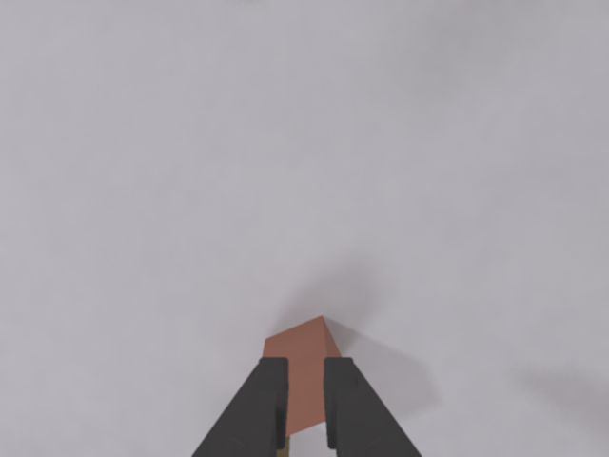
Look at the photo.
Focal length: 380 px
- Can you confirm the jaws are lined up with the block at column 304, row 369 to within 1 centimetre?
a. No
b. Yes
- a
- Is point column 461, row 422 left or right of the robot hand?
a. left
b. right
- b
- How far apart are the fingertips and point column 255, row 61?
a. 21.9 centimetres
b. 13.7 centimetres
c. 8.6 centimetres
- b
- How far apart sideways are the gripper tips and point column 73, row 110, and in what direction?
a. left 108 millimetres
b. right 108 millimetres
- a
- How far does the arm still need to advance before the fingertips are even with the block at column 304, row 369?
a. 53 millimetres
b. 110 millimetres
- a
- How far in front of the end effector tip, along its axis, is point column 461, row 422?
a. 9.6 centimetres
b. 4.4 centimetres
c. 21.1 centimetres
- a
